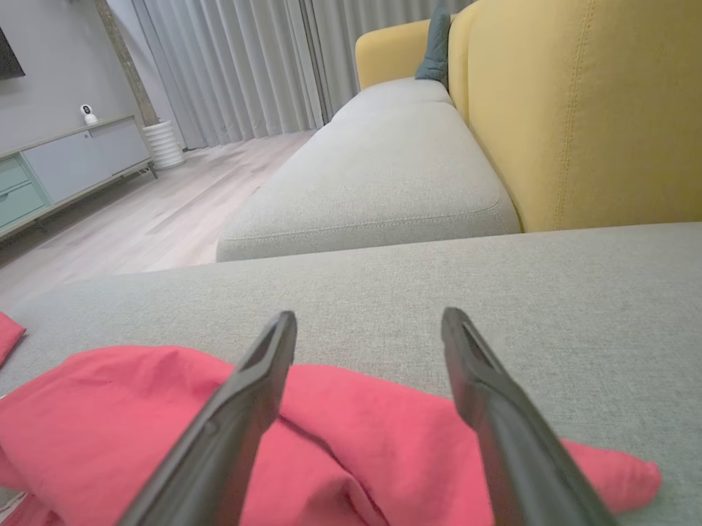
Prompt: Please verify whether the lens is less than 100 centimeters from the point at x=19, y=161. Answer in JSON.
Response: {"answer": false}

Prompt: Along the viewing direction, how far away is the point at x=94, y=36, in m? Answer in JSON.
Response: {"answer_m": 3.017}

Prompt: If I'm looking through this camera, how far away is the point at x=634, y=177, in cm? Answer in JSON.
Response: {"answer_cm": 45.1}

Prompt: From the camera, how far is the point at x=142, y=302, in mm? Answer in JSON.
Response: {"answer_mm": 433}

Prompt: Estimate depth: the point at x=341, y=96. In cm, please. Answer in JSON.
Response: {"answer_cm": 360.8}

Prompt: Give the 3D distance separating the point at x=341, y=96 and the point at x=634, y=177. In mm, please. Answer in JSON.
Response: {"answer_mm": 3523}

